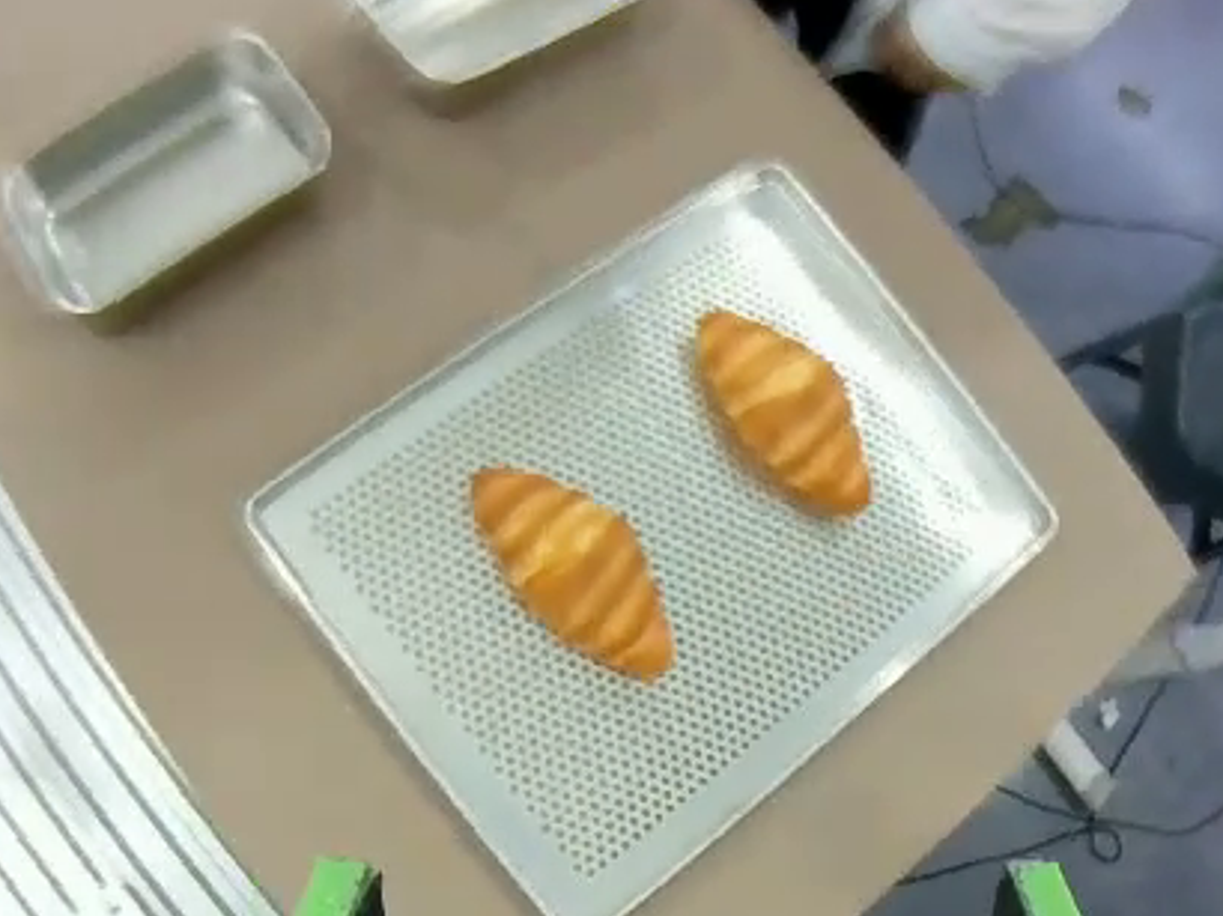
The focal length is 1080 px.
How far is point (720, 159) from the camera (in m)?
0.679
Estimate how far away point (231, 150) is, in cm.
59.9
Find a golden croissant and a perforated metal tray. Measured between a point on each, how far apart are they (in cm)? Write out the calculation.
Golden croissant: pixel (574, 565), depth ≈ 56.0 cm
Perforated metal tray: pixel (592, 777), depth ≈ 59.2 cm
Offset in the image plane ≈ 11.7 cm
Depth offset = 59.2 - 56.0 = 3.2 cm
Distance = sqrt(offset in the image plane^2 + depth offset^2) = sqrt(11.7^2 + 3.2^2) = 12.1 cm
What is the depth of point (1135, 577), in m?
0.700
